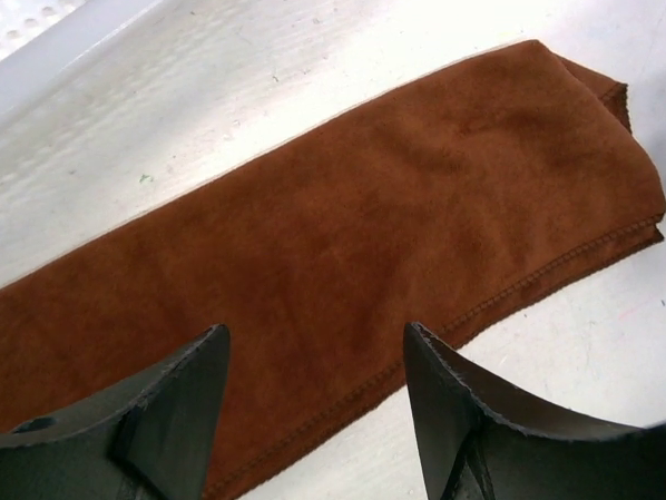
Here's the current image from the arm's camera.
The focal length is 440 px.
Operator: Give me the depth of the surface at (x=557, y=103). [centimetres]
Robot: about 26.2 centimeters
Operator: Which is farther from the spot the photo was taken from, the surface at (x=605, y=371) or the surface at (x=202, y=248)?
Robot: the surface at (x=605, y=371)
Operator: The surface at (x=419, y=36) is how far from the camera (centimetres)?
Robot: about 25.5 centimeters
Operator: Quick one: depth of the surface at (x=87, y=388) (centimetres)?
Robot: about 21.0 centimeters
